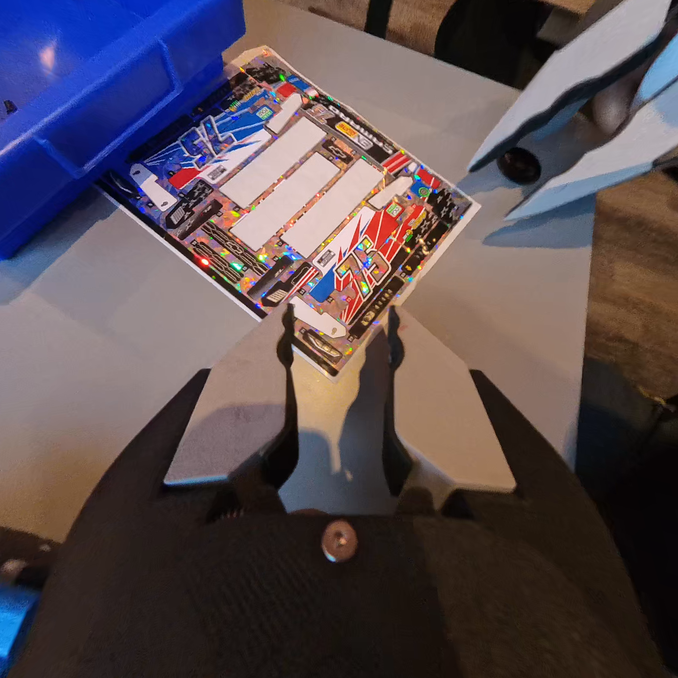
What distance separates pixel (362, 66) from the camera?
about 8.8 inches
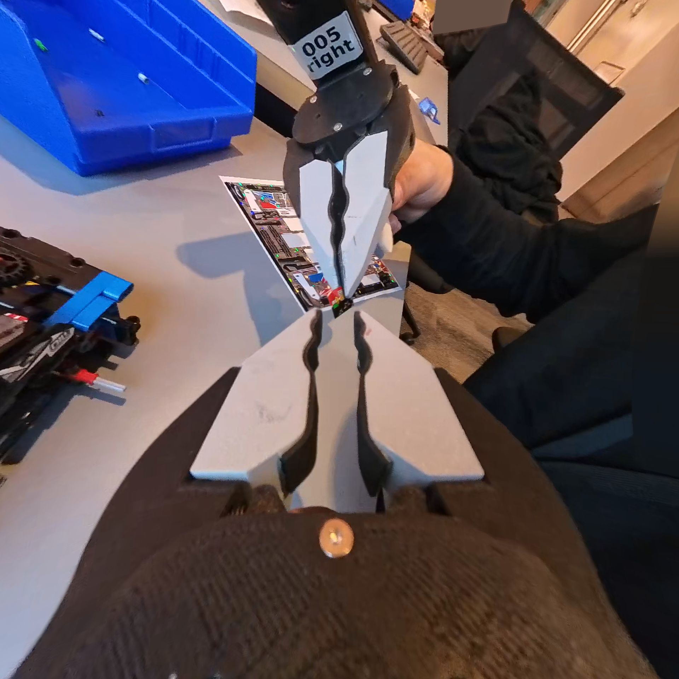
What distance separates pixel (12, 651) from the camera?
about 4.6 inches
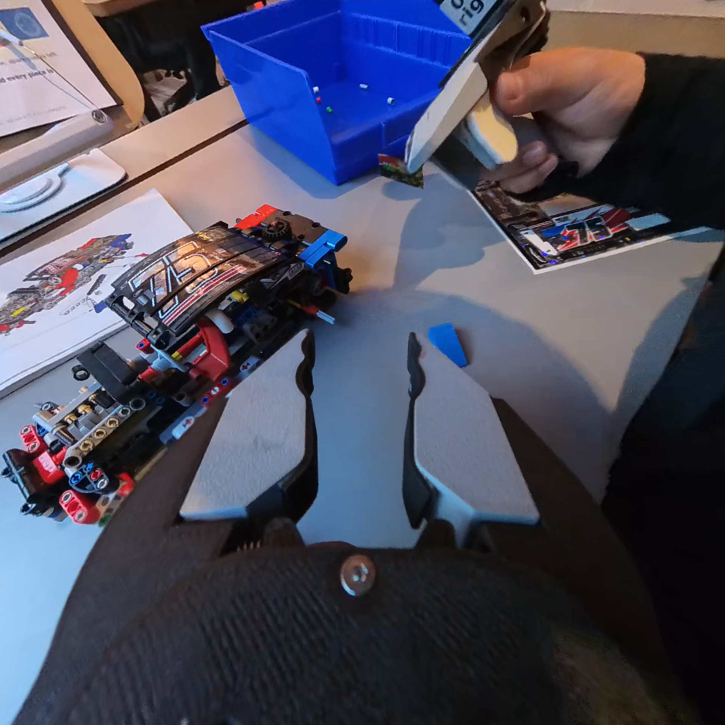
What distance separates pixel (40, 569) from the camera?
about 6.8 inches
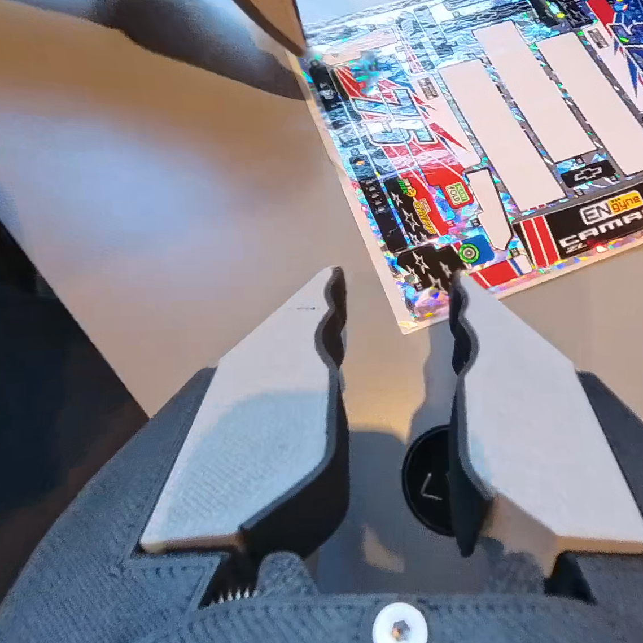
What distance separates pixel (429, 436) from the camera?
about 6.0 inches
